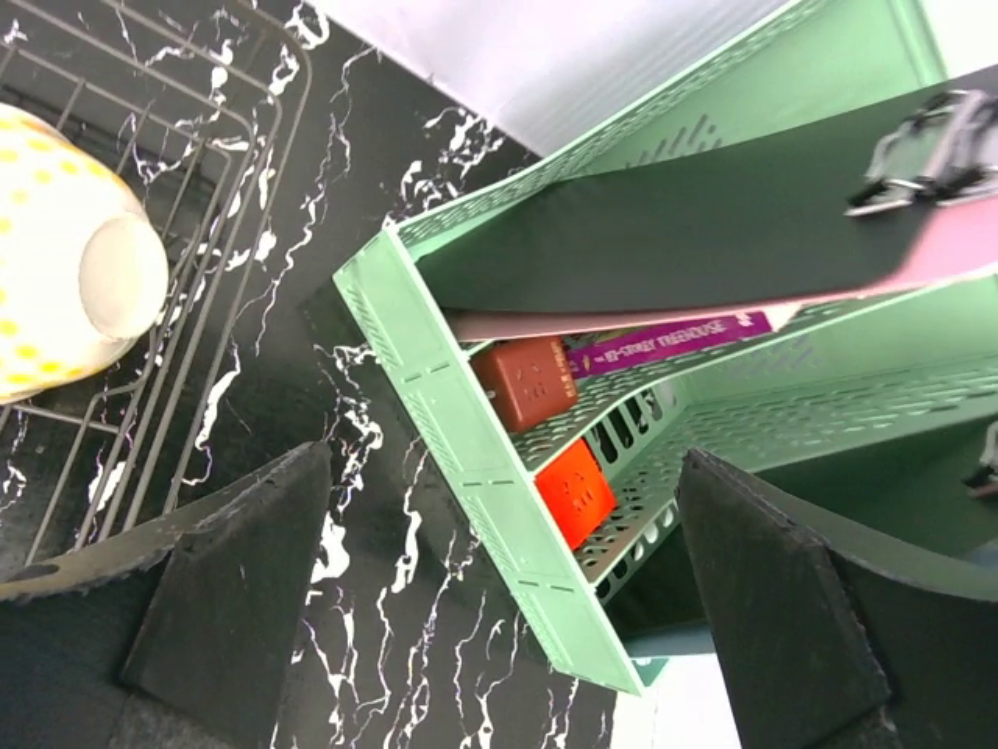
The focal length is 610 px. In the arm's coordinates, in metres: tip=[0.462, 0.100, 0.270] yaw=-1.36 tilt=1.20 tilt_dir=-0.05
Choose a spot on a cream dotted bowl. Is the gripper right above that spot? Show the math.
Cream dotted bowl: pixel (84, 273)
Where the gripper would land: (260, 506)
Error right in the image ~ -0.097 m
Error up in the image ~ 0.079 m
Image right, in the arm's axes = (cos(yaw), sin(yaw)) = (cos(-1.36), sin(-1.36)) = (0.209, -0.978)
Image up, in the arm's axes = (-sin(yaw), cos(yaw)) = (0.978, 0.209)
Move = error right * image right + error up * image up = -0.097 * (0.209, -0.978) + 0.079 * (0.978, 0.209) = (0.057, 0.111) m
New position = tip + move = (0.462, 0.100) + (0.057, 0.111) = (0.519, 0.211) m
Length of the move = sqrt(0.057**2 + 0.111**2) = 0.125 m
Lined up (within 0.02 m)? 0.125 >= 0.02, so no
